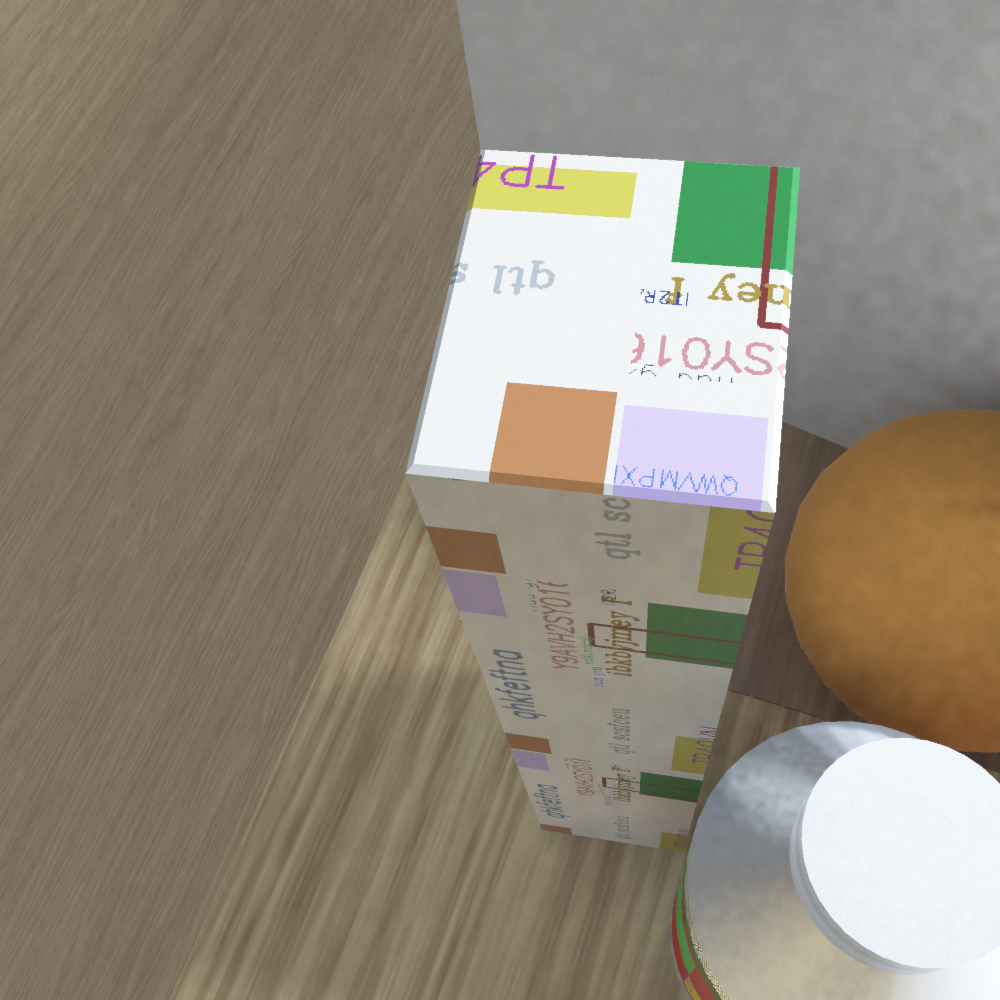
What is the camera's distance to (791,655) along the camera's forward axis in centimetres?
29.9

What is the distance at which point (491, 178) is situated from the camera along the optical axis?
0.126 metres

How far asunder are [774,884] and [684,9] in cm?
16.6

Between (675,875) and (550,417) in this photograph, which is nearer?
(550,417)

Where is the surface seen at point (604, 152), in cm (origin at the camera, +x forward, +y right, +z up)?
(27.2, 2.5, 8.5)

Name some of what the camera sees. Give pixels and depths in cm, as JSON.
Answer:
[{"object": "box", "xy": [609, 464], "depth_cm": 10.8}]

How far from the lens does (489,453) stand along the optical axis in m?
0.110

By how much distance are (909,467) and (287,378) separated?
97.3 centimetres

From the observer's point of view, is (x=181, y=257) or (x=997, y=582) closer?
(x=997, y=582)

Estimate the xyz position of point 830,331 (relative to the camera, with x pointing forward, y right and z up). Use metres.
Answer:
(0.284, 0.084, 0.043)

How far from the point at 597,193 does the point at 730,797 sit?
11.1cm

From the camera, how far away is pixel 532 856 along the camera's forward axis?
284 mm

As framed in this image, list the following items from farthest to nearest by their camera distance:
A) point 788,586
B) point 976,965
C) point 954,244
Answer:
point 788,586, point 954,244, point 976,965

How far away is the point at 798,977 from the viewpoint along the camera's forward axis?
0.169 m

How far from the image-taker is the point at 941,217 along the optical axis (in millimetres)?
234

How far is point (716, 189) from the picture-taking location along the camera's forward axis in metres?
0.122

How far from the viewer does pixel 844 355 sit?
11.39 inches
